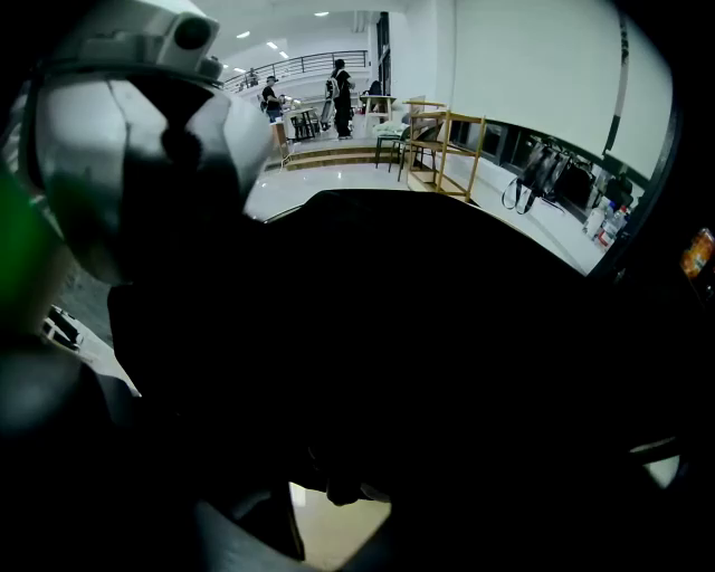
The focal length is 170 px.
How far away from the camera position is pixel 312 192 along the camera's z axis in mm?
1588

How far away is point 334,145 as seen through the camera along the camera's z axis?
7.699 ft

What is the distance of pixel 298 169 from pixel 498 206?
2596 mm

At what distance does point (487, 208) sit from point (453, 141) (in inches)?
55.78

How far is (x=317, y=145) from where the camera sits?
2.48m

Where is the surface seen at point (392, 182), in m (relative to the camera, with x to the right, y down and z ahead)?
(0.413, -1.056, 1.636)

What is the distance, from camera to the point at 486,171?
0.90 metres

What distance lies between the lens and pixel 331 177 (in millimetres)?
1866

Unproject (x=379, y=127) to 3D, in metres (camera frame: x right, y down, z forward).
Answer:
(0.312, -1.889, 1.650)

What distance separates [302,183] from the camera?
5.929 feet

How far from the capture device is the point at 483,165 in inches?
36.25

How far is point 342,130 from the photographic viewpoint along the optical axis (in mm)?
2606

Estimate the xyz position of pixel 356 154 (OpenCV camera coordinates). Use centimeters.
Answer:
(4.7, -194.8, 224.9)

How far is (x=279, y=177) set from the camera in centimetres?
211.5
